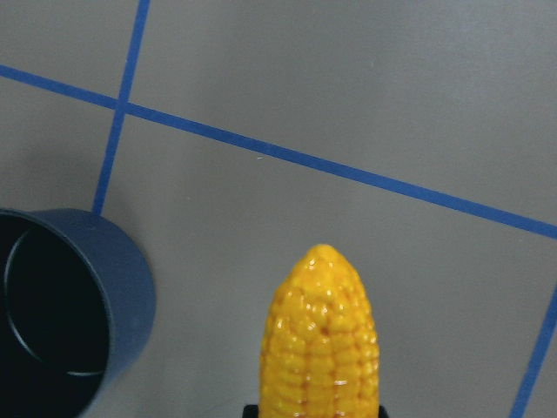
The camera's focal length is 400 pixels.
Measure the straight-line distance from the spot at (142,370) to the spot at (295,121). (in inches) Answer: Straight line: 10.6 in.
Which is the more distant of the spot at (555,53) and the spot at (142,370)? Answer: Looks like the spot at (142,370).
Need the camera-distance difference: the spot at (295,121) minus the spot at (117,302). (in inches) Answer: 1.9 in behind.
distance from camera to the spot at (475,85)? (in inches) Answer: I'd say 12.5 in.
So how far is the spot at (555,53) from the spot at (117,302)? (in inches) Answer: Best guess: 15.0 in.
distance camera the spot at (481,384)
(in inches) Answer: The camera is 13.1 in from the spot at (481,384).
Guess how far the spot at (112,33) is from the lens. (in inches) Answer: 14.1 in.
